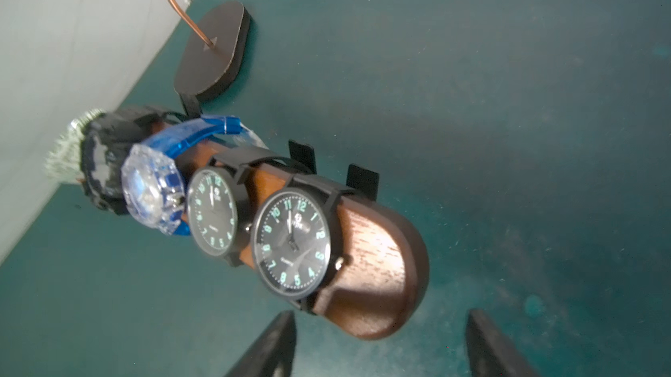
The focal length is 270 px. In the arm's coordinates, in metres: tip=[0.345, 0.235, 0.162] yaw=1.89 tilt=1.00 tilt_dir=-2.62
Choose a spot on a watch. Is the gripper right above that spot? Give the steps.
Watch: pixel (153, 181)
Where the gripper would land: (379, 326)
Error right in the image ≈ -0.114 m
Error up in the image ≈ 0.060 m
Image right, in the arm's axes = (cos(yaw), sin(yaw)) = (cos(1.89), sin(1.89)) = (-0.314, 0.949)
Image up, in the arm's axes = (-sin(yaw), cos(yaw)) = (-0.949, -0.314)
Move = error right * image right + error up * image up = -0.114 * (-0.314, 0.949) + 0.060 * (-0.949, -0.314) = (-0.021, -0.127) m
New position = tip + move = (0.345, 0.235) + (-0.021, -0.127) = (0.324, 0.108) m
Length of the move = sqrt((-0.021)^2 + (-0.127)^2) = 0.129 m
Lined up (within 0.02 m)? 0.129 >= 0.02, so no
